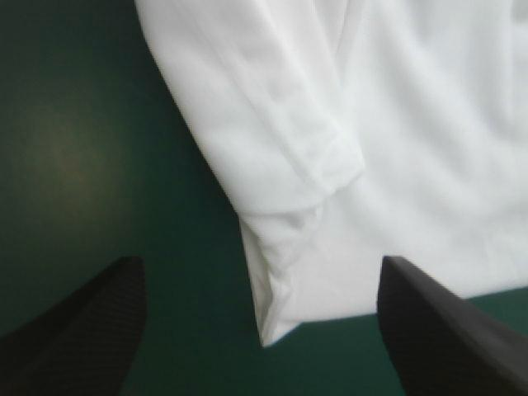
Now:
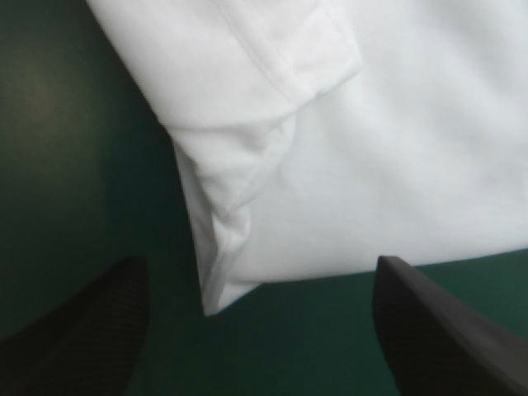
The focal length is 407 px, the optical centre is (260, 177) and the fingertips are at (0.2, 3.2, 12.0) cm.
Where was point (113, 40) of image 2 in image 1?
[209, 159]
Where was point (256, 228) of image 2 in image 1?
[297, 282]
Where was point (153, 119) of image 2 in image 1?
[233, 208]
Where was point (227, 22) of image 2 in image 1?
[279, 148]
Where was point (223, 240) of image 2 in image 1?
[277, 290]
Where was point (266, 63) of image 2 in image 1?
[304, 173]
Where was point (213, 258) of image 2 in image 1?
[269, 303]
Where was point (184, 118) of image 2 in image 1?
[252, 208]
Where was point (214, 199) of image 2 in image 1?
[270, 261]
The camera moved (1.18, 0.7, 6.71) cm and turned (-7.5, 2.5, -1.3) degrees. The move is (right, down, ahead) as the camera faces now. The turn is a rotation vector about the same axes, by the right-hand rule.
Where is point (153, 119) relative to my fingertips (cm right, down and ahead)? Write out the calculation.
In image 1: (233, 208)
Lens distortion: small
Without the rotation = (233, 208) rotated by (7.5, -2.5, 1.3) degrees = (215, 154)
Shift in x = 215 - 153 = 62 px
Pixels from centre = 215 - 260 = -45 px
Depth = (focal length * move right - pixels from centre * move ahead) / shift = (407 * 1.18 - (-45) * 6.71) / 62 = (480.26 - (-301.95)) / 62 = 782.21 / 62 = 12.6 cm
Right of the camera = (x - centre x) * depth / focal length = (153 - 260) * 12.6 / 407 = -3.3 cm
Down from the camera = (y - centre y) * depth / focal length = (119 - 177) * 12.6 / 407 = -1.8 cm
From the fingertips = (right, down, depth) - fingertips = (-3.3, -1.8, 12.6) - (0.2, 3.2, 12.0) = (-3.5, -5.0, 0.6) cm
Between the fingers? no
